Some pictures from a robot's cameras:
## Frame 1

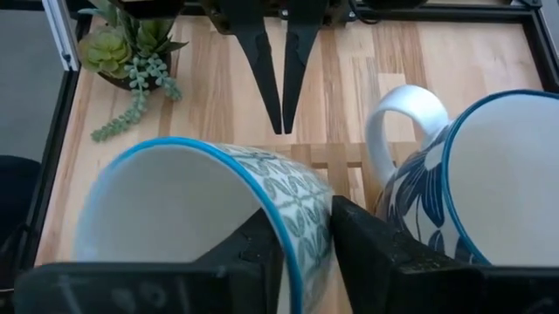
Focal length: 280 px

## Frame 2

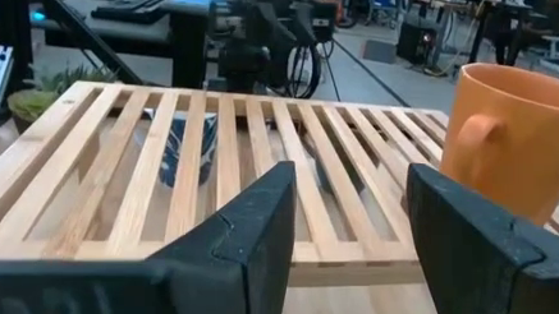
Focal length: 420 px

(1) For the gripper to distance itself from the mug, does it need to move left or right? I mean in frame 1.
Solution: right
